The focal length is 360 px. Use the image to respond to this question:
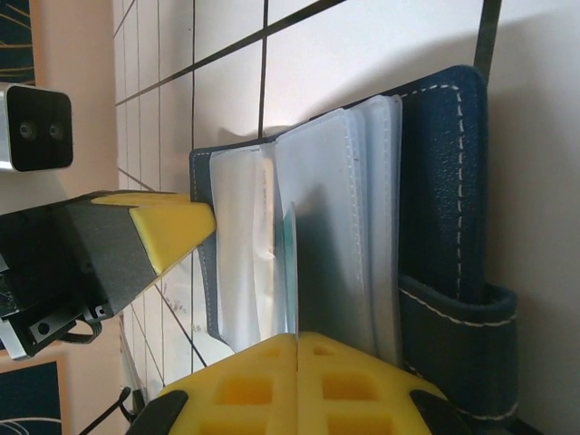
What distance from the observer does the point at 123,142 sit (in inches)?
20.47

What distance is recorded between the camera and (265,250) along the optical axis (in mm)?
134

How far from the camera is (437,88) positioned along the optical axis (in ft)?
0.235

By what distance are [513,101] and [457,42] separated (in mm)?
20

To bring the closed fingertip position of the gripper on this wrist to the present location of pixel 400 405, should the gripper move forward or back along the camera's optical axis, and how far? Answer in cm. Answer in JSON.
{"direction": "back", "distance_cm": 3.4}

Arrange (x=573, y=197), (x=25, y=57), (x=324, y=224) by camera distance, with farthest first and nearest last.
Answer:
(x=25, y=57) > (x=324, y=224) > (x=573, y=197)

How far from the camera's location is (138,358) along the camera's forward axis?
20.75 inches

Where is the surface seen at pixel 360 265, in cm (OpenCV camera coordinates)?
(1.7, 1.1, 8.6)

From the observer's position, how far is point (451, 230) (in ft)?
0.237

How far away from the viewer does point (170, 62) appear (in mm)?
279

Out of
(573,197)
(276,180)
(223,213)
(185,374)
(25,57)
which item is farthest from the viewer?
(25,57)

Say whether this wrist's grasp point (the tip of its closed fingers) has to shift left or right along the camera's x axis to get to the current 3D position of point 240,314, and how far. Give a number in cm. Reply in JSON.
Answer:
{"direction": "left", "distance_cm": 2.5}

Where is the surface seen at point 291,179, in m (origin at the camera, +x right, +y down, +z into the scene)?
(0.001, -0.013, 0.112)

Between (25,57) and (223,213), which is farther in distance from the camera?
(25,57)

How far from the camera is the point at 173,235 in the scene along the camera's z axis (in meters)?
0.175

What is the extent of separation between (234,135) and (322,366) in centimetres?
13.8

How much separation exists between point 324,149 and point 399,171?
23 mm

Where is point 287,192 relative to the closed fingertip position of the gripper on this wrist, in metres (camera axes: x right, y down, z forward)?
(-0.003, -0.044, 0.022)

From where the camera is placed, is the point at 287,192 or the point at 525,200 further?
the point at 287,192

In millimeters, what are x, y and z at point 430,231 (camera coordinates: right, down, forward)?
(30, 2, 77)

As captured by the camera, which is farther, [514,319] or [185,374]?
[185,374]

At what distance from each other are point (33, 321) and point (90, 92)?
0.536 m

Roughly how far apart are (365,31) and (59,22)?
2.118 feet

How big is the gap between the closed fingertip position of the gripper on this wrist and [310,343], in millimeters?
12

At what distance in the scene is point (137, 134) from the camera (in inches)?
16.62

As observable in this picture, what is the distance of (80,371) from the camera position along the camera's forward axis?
68.9cm
